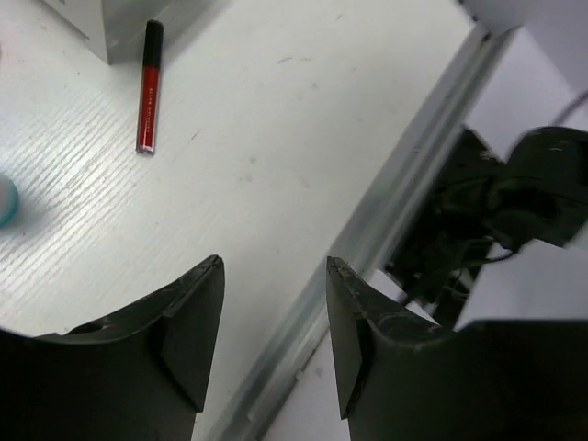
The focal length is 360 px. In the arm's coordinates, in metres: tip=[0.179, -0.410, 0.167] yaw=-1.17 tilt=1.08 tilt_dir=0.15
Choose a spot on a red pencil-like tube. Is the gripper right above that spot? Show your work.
Red pencil-like tube: pixel (153, 34)
Spot straight below the gripper: (201, 268)
Gap right in the picture ≈ -0.046 m
Gap up in the picture ≈ 0.180 m
Picture right, in the arm's axes = (cos(yaw), sin(yaw)) = (cos(-1.17), sin(-1.17)) = (0.390, -0.921)
Picture up, in the arm's axes = (-sin(yaw), cos(yaw)) = (0.921, 0.390)
Move = gap right · picture right + gap up · picture up = -0.046 · (0.390, -0.921) + 0.180 · (0.921, 0.390) = (0.148, 0.113) m
Goal = tip + move = (0.179, -0.410) + (0.148, 0.113) = (0.327, -0.297) m
Distance to move = √(0.148² + 0.113²) = 0.186 m
Lined up (within 0.02 m)? 0.186 ≥ 0.02, so no
